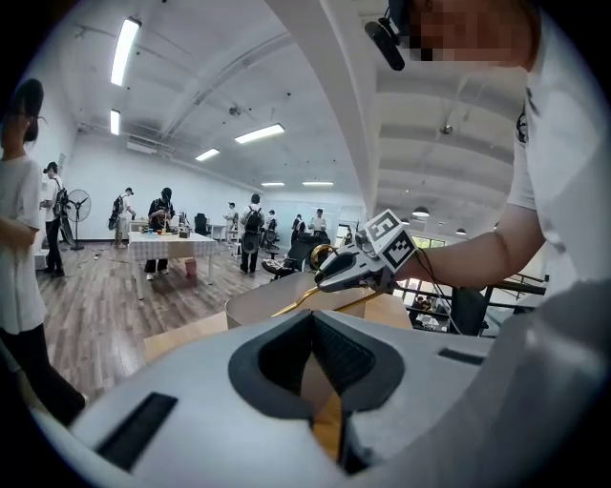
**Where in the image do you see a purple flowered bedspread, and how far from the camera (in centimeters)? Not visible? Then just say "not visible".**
not visible

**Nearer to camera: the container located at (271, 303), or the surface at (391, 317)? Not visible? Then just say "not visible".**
the container located at (271, 303)

